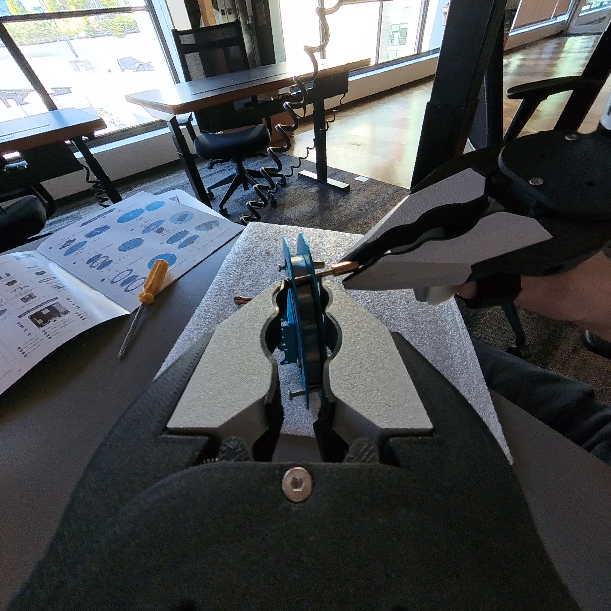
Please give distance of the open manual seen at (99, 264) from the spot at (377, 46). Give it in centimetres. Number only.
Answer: 567.6
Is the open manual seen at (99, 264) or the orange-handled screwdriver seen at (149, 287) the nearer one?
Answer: orange-handled screwdriver
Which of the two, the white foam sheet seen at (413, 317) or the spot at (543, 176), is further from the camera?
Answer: white foam sheet seen at (413, 317)
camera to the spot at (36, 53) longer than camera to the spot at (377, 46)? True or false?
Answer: false
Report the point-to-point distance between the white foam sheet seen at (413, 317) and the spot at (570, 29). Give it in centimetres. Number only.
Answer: 786.8
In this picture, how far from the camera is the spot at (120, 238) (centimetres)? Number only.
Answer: 41.6
